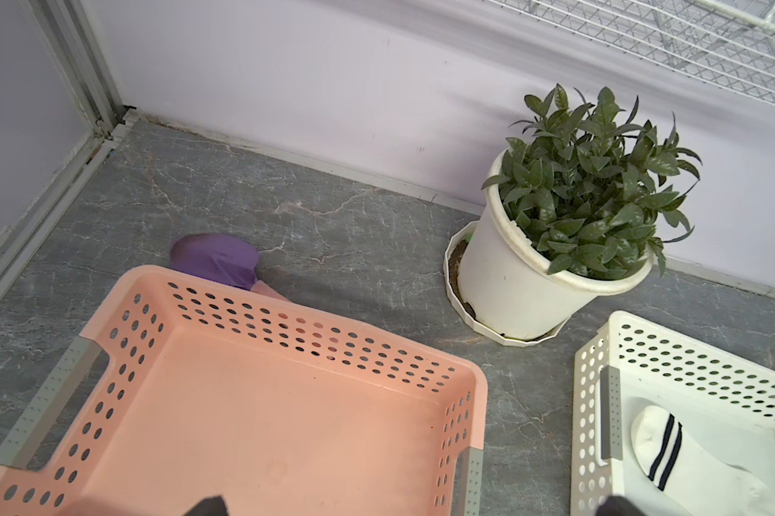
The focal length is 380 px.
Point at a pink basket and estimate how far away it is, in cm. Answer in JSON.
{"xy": [268, 428], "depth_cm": 33.7}
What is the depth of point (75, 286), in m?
0.360
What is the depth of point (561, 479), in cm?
38.0
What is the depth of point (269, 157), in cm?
48.9
